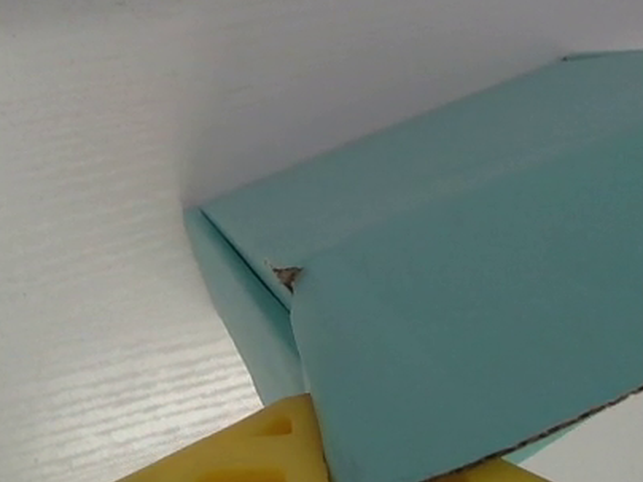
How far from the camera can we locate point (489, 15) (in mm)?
210

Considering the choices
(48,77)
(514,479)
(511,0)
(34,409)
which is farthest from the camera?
(511,0)

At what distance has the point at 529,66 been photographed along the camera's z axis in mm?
221

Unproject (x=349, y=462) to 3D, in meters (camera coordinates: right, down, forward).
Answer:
(0.003, 0.025, 0.071)

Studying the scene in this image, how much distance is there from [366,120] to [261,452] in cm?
14.5

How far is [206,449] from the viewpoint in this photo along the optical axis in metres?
0.076

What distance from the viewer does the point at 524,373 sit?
0.080m

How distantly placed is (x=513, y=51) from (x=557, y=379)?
0.166m

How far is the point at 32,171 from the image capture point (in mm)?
171

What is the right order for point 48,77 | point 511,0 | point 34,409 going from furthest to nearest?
point 511,0 > point 34,409 > point 48,77

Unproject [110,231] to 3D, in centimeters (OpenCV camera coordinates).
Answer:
(-6.2, -0.3, 18.2)

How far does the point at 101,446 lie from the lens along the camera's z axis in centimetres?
19.8

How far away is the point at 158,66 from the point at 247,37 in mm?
28

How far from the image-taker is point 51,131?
17.0 cm

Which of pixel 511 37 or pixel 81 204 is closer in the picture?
pixel 81 204

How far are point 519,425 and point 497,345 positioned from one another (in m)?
0.012

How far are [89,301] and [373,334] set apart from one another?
0.124m

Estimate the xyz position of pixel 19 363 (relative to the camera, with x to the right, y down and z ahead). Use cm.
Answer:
(-8.9, 3.6, 18.3)

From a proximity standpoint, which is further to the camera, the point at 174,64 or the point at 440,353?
the point at 174,64

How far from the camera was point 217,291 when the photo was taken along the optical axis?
0.187 meters

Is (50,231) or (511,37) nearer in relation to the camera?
(50,231)

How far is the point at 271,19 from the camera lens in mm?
184
